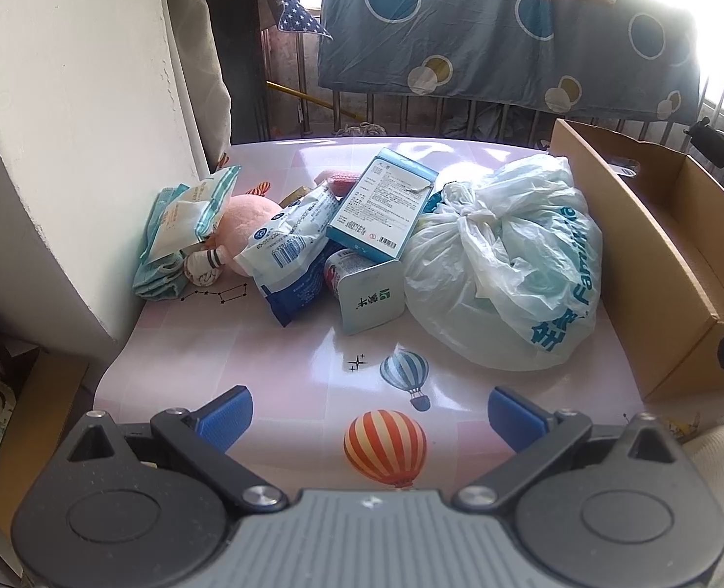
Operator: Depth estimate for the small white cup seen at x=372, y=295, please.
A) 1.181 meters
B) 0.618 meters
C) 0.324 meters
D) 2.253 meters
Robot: C) 0.324 meters
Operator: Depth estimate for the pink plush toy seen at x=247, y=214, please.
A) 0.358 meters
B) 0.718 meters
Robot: A) 0.358 meters
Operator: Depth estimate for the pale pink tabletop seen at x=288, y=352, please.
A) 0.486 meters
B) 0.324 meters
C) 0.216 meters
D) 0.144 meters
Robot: B) 0.324 meters
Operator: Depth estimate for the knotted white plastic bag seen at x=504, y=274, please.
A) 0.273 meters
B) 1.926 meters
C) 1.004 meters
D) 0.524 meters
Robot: A) 0.273 meters
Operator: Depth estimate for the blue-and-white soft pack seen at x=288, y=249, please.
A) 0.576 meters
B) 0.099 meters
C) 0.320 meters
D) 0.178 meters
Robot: C) 0.320 meters
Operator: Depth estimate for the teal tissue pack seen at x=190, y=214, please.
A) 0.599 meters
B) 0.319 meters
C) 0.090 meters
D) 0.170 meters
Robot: B) 0.319 meters
